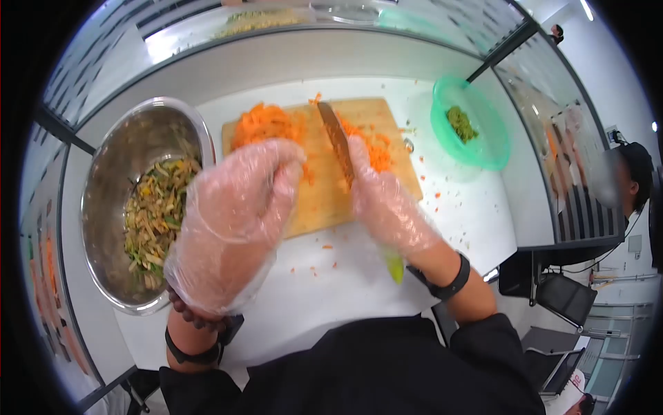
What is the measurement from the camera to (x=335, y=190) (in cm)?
32.4

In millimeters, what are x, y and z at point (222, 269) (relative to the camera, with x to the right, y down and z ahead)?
(-77, 32, 118)

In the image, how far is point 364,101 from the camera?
0.353 m

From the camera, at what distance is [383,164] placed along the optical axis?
34.4cm

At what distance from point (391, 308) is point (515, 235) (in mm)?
416

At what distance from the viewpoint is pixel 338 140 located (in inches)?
11.79

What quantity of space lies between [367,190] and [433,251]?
0.108 metres

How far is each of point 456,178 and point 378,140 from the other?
19.4 centimetres

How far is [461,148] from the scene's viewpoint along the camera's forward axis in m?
0.412

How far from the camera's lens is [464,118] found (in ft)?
1.345

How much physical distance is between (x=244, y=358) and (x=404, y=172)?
43.1 centimetres

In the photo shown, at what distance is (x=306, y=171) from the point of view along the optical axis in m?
0.318

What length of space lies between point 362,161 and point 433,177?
207 mm

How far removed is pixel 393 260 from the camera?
26.2 cm

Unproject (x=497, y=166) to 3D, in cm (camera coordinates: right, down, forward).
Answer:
(40.3, -13.9, 43.6)

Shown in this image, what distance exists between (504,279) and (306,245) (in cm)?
104.6

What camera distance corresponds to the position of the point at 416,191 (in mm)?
357

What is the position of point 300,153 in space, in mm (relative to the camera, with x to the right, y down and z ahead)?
(-36, -56, 171)
